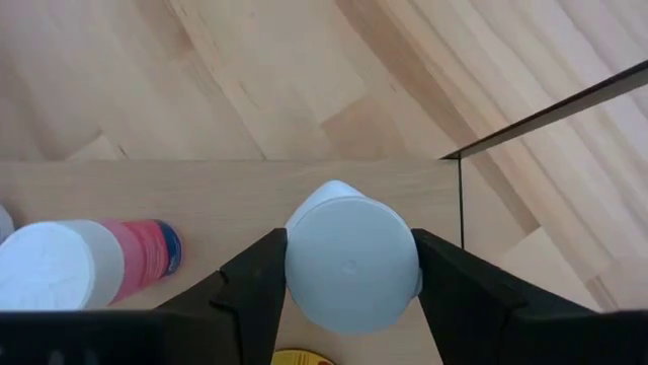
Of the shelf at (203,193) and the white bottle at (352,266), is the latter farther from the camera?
no
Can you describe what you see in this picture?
I'm looking down at a white-capped container between my black gripper fingers, with a pink and white container to its left and light wood all around.
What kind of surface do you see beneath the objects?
Light-coloured wood
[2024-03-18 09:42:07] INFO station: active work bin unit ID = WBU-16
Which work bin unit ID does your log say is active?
WBU-16
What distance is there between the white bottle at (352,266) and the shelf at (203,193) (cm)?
12.7 centimeters
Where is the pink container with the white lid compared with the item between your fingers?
It is to the left of the item between my fingers.
